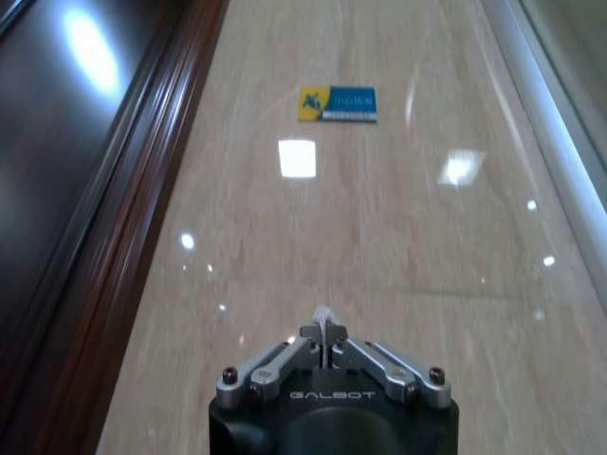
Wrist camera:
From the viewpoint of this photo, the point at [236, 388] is 12.6 cm away.
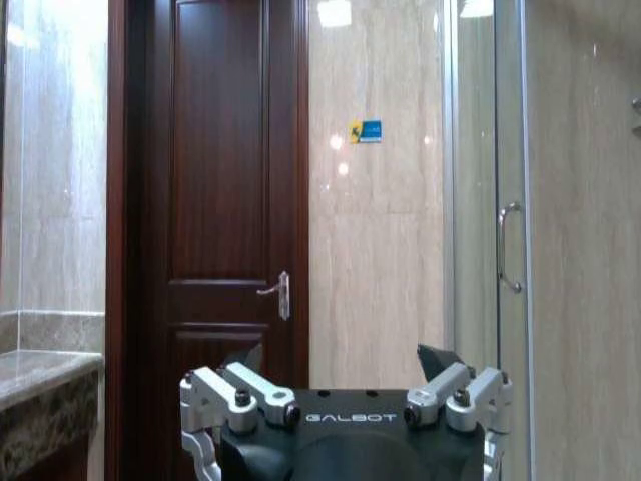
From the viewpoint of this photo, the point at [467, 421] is 12.7 cm away.
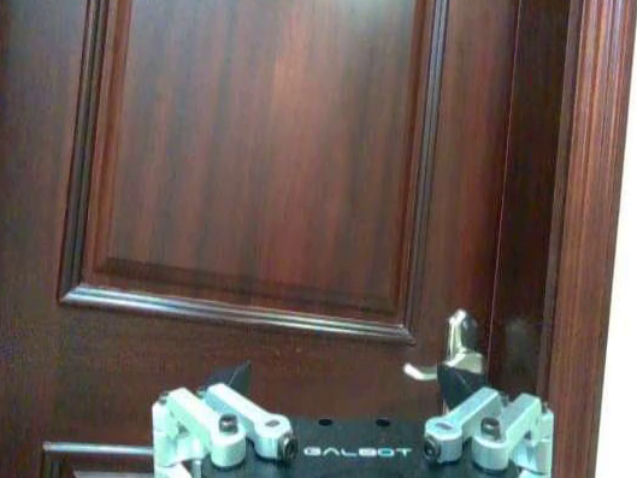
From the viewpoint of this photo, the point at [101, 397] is 46.3 cm away.
